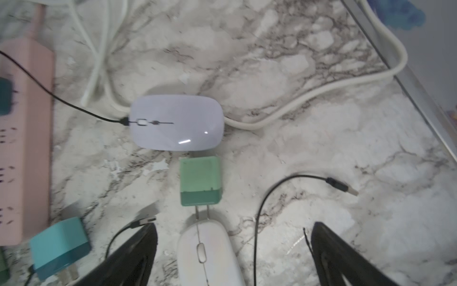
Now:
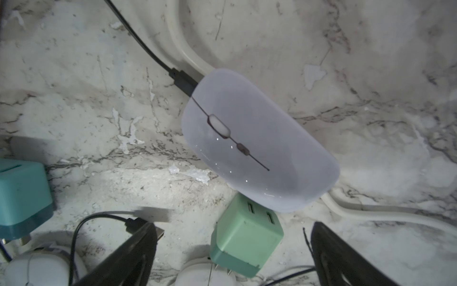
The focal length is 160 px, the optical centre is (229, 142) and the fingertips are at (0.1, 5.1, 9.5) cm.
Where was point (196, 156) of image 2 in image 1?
[154, 156]
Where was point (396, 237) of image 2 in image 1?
[316, 117]
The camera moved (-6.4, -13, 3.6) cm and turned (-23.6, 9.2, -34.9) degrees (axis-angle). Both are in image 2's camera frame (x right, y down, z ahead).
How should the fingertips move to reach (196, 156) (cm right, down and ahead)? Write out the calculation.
In image 1: (154, 156)
Lens distortion: small
With the camera's turn undone = (154, 156) rotated by (23.6, -9.2, 34.9) degrees = (139, 24)
Parallax in y = 24 − 156 = -132 px
Pixels from centre = 24 − 142 = -118 px
Depth = (focal length × move down − pixels from centre × move ahead) ÷ parallax = (160 × (-13) − (-118) × 3.6) ÷ (-132) = (-2080 − (-424.8)) ÷ (-132) = -1655.2 ÷ (-132) = 12.5 cm
Right of the camera = (x − centre x) × depth ÷ focal length = (196 − 229) × 12.5 ÷ 160 = -2.6 cm
Down from the camera = (y − centre y) × depth ÷ focal length = (156 − 142) × 12.5 ÷ 160 = 1.1 cm
From the fingertips = (right, down, depth) − fingertips = (-2.6, 1.1, 12.5) − (0.1, 5.1, 9.5) = (-2.7, -4.0, 3.0) cm
Is that point where the fingertips would close? no
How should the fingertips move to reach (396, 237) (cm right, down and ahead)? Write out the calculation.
In image 1: (316, 117)
Lens distortion: small
With the camera's turn undone = (316, 117) rotated by (23.6, -9.2, 34.9) degrees = (310, 102)
Parallax in y = 102 − 237 = -135 px
Pixels from centre = 102 − 142 = -40 px
Depth = (focal length × move down − pixels from centre × move ahead) ÷ parallax = (160 × (-13) − (-40) × 3.6) ÷ (-135) = (-2080 − (-144)) ÷ (-135) = -1936 ÷ (-135) = 14.3 cm
Right of the camera ≈ 15.0 cm
Down from the camera ≈ 7.9 cm
From the fingertips = (right, down, depth) − fingertips = (15.0, 7.9, 14.3) − (0.1, 5.1, 9.5) = (14.9, 2.8, 4.8) cm
Is that point where the fingertips would close? no
